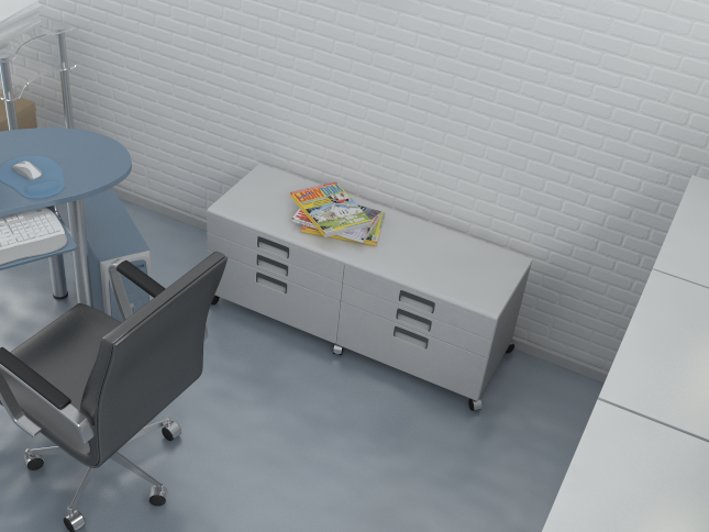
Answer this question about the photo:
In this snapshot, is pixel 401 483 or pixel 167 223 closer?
pixel 401 483

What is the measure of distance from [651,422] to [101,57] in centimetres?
305

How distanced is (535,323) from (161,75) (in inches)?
75.6

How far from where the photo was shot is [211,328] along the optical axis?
4035 millimetres

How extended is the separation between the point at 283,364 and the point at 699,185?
1.73 metres

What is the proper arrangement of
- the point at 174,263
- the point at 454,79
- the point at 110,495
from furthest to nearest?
the point at 174,263 → the point at 454,79 → the point at 110,495

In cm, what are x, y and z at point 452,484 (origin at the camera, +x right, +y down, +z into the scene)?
(35, 78, 349)

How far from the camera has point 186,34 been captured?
404 centimetres

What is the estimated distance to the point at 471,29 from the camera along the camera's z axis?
11.4 feet

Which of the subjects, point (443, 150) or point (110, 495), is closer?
point (110, 495)

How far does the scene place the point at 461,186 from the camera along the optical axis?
3.83m

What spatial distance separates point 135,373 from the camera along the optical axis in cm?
283

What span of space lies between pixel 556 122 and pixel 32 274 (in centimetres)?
230

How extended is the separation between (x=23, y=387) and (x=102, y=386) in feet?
1.72

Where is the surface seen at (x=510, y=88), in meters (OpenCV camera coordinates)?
(0.56, -0.64, 3.51)

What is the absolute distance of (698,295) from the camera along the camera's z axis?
8.55ft

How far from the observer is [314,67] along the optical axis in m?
3.84

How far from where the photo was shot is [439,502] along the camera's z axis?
11.2 ft

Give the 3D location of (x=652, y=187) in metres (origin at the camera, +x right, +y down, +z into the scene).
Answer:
(1.06, -0.28, 3.47)

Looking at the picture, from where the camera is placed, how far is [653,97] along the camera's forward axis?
10.8ft

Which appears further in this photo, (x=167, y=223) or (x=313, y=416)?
(x=167, y=223)

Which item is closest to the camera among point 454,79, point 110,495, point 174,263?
point 110,495

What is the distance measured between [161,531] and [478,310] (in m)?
1.34
